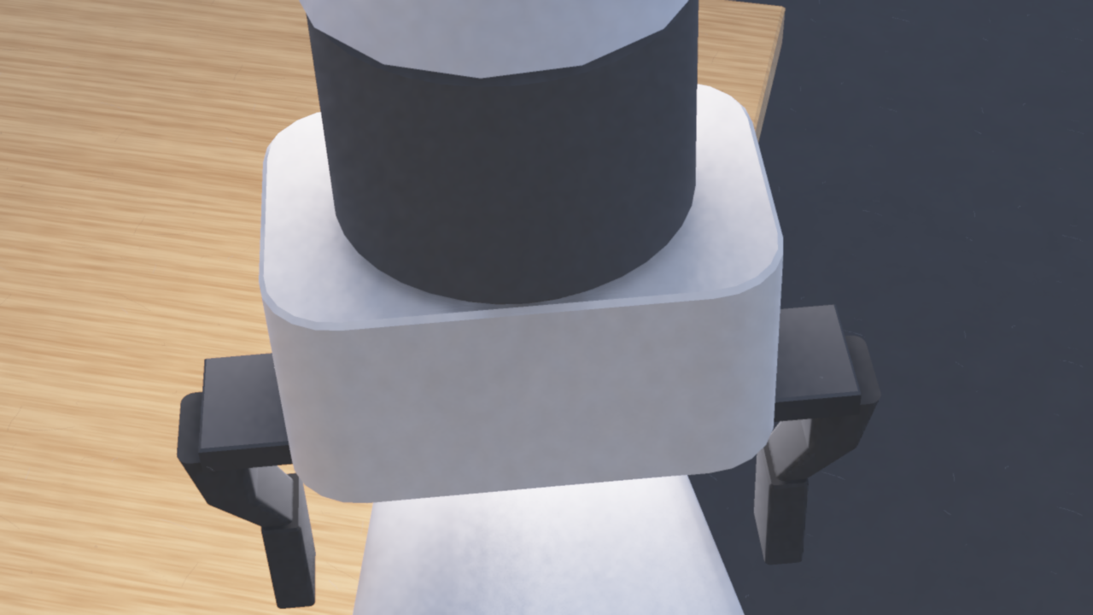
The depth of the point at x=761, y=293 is 12in.
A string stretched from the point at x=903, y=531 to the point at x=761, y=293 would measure 71in.
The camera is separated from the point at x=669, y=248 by 12in.
